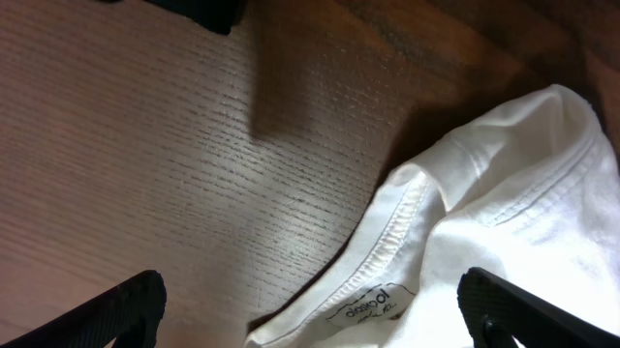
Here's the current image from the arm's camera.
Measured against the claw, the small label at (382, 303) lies right.
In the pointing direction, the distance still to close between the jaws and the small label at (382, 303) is 53 mm.
